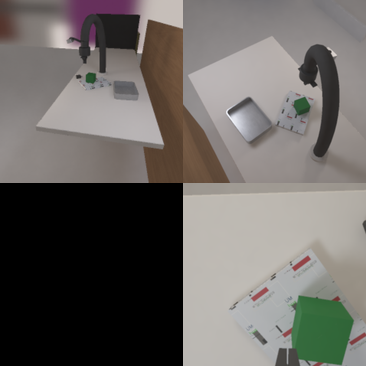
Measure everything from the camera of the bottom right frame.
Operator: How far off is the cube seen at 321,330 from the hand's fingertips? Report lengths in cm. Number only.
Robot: 10
